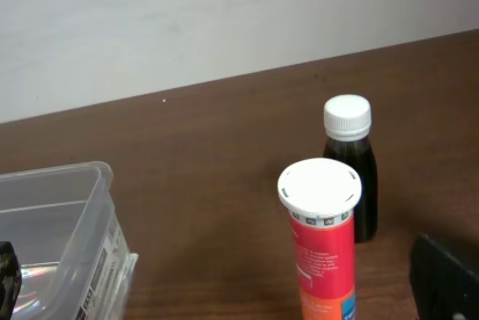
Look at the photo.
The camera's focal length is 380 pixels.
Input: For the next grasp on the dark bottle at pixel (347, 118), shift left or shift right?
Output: Right.
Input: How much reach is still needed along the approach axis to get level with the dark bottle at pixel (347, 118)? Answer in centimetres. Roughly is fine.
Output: Roughly 15 centimeters.
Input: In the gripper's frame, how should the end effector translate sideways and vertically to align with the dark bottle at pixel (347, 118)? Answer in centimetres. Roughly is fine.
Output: 10 centimeters right, 3 centimeters down.
